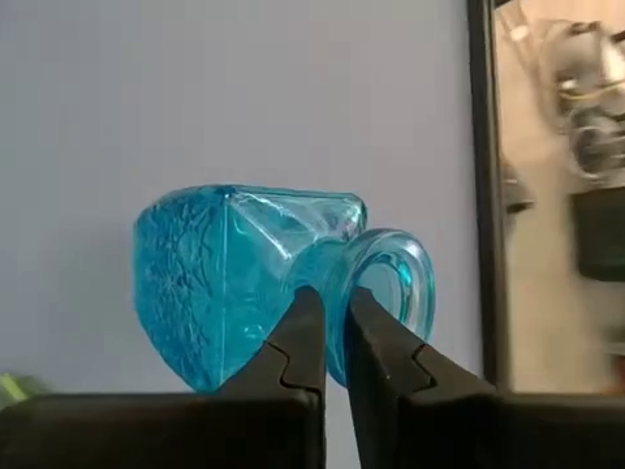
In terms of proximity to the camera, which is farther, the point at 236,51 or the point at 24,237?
the point at 236,51

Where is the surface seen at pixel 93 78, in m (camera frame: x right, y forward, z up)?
(-0.126, 0.234, 0.090)

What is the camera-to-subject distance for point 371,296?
9.9 centimetres

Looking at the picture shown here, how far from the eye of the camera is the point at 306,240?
5.51 inches

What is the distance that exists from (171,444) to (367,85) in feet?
1.238

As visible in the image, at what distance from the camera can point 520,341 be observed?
192.6 centimetres

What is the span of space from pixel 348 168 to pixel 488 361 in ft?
0.777

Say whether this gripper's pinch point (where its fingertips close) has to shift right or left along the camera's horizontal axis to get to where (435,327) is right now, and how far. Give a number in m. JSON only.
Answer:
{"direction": "right", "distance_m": 0.106}

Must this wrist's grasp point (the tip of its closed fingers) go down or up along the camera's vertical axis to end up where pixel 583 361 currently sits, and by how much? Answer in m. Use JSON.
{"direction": "down", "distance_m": 0.646}

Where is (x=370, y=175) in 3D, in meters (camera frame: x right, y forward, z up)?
(0.049, 0.361, 0.051)

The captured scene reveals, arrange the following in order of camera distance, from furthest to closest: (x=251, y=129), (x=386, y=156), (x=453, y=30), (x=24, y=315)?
(x=453, y=30), (x=386, y=156), (x=251, y=129), (x=24, y=315)

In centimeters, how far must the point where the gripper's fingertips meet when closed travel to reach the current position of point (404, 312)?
3.3

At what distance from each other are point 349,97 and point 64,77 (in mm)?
218

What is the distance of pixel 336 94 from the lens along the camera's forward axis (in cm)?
35.0

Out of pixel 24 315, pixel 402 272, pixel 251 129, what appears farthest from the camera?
pixel 251 129

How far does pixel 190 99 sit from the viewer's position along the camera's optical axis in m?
0.269

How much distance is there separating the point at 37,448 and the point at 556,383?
2.466m

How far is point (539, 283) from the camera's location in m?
2.090

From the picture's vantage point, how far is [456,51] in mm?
467

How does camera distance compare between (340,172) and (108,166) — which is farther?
(340,172)

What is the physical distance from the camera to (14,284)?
0.654 ft

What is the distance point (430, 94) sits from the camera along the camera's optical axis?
1.402 feet

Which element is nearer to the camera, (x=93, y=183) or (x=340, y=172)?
(x=93, y=183)

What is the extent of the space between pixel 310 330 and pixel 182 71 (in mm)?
242

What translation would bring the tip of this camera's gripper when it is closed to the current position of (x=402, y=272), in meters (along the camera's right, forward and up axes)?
(0.023, 0.024, 0.007)

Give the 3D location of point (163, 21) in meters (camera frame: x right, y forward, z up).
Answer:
(-0.096, 0.265, 0.138)

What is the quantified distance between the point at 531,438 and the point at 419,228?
365mm
